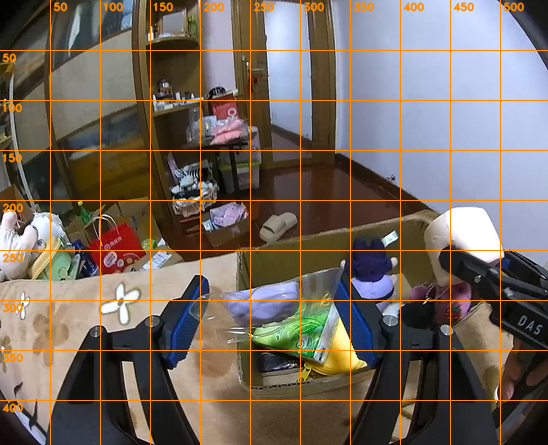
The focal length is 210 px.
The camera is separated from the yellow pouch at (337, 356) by 16.7 centimeters.
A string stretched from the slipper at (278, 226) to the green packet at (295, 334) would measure 90.3 centimeters.
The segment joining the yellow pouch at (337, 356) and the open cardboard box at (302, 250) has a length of 12.0 centimeters.
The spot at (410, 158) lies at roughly 116.4 centimeters from the camera.
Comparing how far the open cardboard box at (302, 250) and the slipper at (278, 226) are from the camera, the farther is the slipper.
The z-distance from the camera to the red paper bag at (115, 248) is 70.6 centimeters.
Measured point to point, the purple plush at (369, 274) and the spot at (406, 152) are 138.6 centimeters apart.
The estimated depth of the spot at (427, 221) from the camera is 22.2 centimeters.
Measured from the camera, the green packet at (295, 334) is 16.3 centimeters away.
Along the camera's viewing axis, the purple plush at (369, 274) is 21.3 centimeters out.
